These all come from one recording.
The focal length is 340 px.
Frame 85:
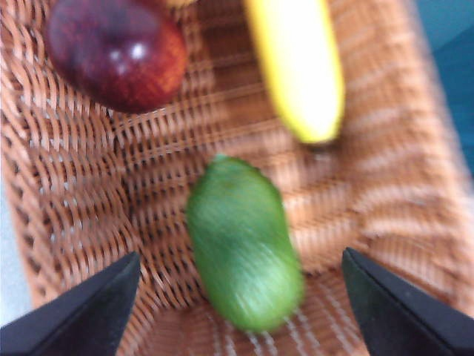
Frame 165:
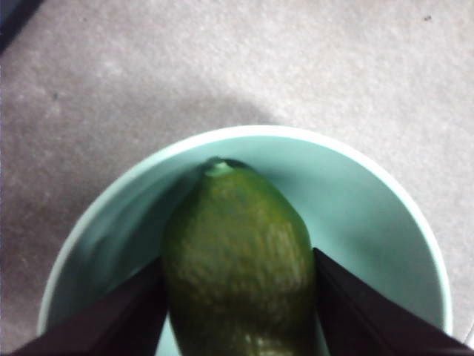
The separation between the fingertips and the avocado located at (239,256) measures four centimetres.
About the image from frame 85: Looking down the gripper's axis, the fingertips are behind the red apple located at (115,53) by five centimetres.
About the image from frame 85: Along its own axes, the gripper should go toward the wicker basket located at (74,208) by eight centimetres to the left and zero centimetres up.
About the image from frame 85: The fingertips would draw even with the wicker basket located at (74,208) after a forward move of four centimetres.
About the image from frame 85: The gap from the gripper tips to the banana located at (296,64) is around ten centimetres.
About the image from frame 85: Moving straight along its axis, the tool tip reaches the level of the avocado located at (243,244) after two centimetres.
